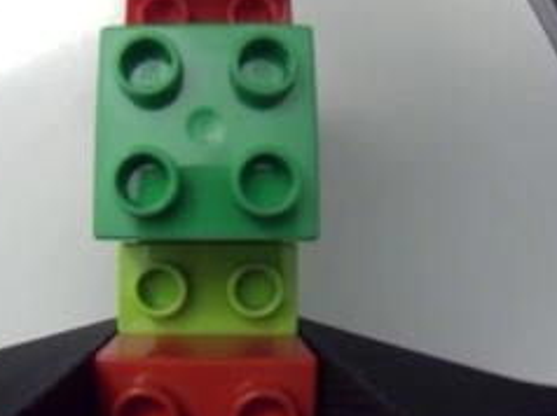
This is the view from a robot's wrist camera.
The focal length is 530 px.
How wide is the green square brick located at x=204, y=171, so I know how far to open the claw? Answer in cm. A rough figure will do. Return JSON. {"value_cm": 3}
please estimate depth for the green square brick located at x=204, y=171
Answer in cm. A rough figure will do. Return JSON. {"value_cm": 8}
